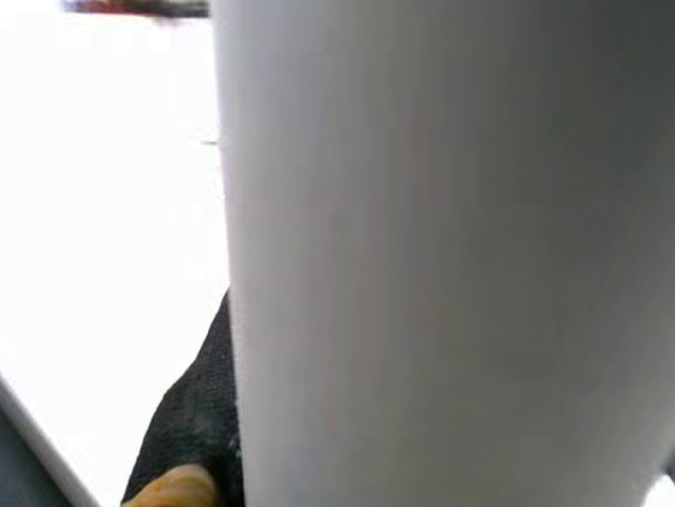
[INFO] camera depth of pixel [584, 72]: 4 cm
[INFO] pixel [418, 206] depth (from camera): 5 cm
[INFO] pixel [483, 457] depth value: 6 cm
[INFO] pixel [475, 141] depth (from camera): 4 cm
